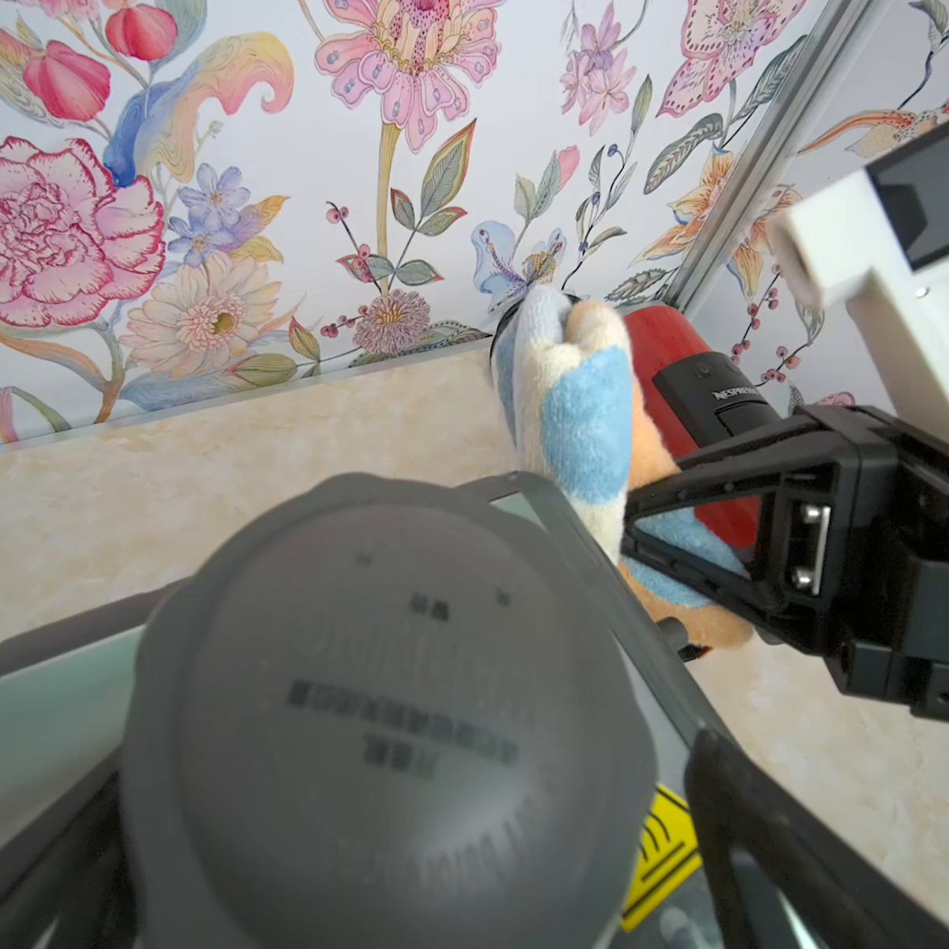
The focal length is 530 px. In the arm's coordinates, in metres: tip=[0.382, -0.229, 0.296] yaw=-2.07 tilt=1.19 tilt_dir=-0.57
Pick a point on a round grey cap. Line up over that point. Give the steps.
Round grey cap: pixel (382, 721)
Where the gripper would land: (429, 764)
Error right in the picture ~ -0.013 m
Error up in the picture ~ -0.006 m (measured parallel to the ground, though from here the point appears above the landing spot)
Picture right, in the arm's axes = (cos(yaw), sin(yaw)) = (cos(-2.07), sin(-2.07)) = (-0.479, -0.878)
Picture up, in the arm's axes = (-sin(yaw), cos(yaw)) = (0.878, -0.479)
Move = error right * picture right + error up * picture up = -0.013 * (-0.479, -0.878) + (-0.006) * (0.878, -0.479) = (0.001, 0.014) m
Goal = tip + move = (0.382, -0.229) + (0.001, 0.014) = (0.383, -0.215) m
Length of the move = sqrt(0.001**2 + 0.014**2) = 0.014 m
Already lined up (within 0.02 m)? 0.014 < 0.02, so yes
